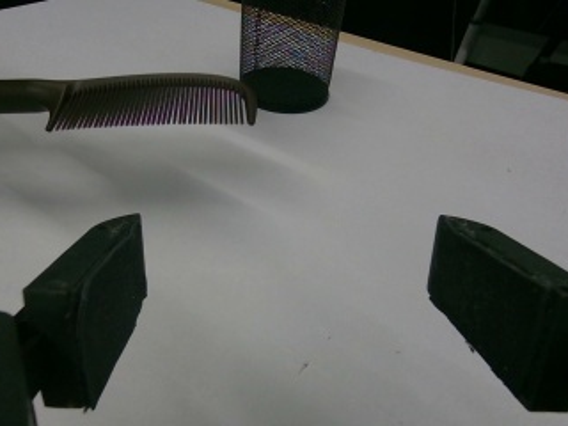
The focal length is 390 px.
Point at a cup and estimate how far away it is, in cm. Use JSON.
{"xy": [288, 27], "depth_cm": 27.9}
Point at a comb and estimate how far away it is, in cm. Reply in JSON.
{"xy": [148, 100], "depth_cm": 21.2}
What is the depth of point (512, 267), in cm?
7.0
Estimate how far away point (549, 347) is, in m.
0.063
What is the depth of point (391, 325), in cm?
18.4
